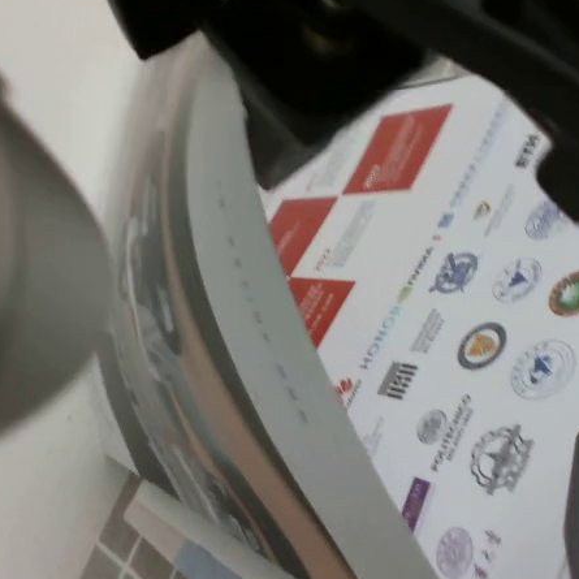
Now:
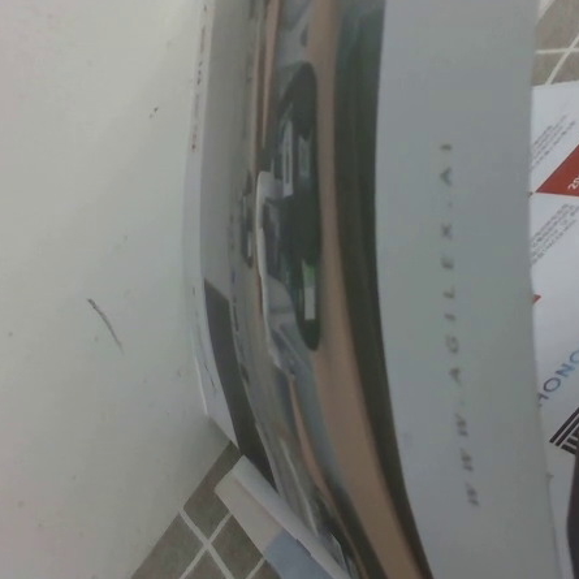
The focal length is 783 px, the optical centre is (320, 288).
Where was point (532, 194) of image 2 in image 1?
[339, 197]
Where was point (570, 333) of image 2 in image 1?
[380, 305]
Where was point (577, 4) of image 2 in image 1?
hidden
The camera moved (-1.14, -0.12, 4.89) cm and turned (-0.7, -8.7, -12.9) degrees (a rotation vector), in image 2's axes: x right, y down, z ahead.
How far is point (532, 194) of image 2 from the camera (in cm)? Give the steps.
In image 1: (339, 197)
Lens distortion: small
Without the rotation = (339, 197) rotated by (0.7, 8.7, 12.9) degrees = (480, 206)
Parallax in x = 480 − 532 = -52 px
Pixels from centre = 480 − 320 = 160 px
Depth = (focal length × move right − pixels from centre × move ahead) ÷ parallax = (783 × (-1.14) − 160 × 4.89) ÷ (-52) = (-892.62 − 782.4) ÷ (-52) = -1675.02 ÷ (-52) = 32.2 cm
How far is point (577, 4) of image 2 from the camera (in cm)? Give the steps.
In image 1: hidden, so can't triangulate
Estimated depth ≈ 42.2 cm
